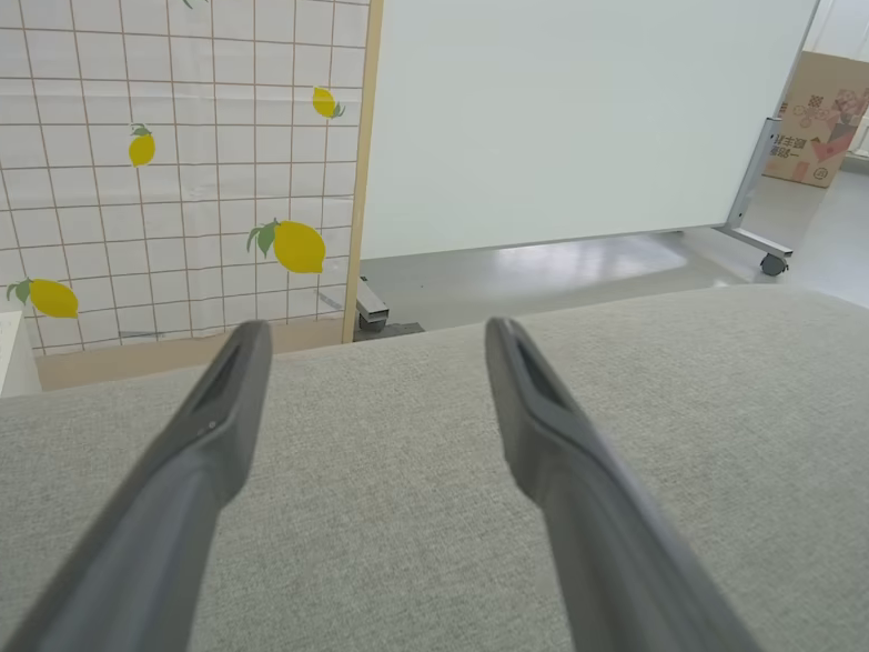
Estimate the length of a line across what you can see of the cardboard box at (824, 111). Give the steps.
Actual span ≈ 49.8 cm
Opposite edges: (798, 182), (845, 57)
Span in pixels = √((845 − 798)² + (182 − 57)²) = 134 px
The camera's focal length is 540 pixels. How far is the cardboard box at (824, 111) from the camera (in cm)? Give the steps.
Depth = focal length × actual span / span in pixels = 540 × 49.8 / 134 = 200.7 cm
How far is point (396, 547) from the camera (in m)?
0.198
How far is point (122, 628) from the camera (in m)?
0.057
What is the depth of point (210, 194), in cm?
72.3
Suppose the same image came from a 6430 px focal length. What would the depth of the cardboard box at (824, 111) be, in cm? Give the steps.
Depth = focal length × actual span / span in pixels = 6430 × 49.8 / 134 = 2389.7 cm
